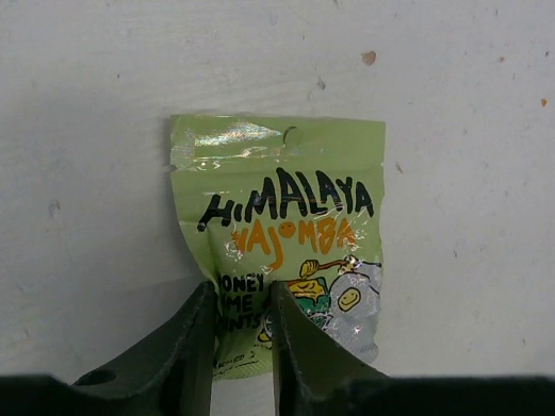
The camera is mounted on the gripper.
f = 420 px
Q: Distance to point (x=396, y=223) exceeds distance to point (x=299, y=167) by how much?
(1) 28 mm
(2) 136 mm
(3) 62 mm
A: 1
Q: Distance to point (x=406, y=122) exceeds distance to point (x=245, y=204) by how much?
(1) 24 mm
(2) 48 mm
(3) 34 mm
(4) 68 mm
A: 3
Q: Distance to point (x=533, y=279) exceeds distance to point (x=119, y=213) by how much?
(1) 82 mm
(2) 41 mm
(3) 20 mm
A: 1
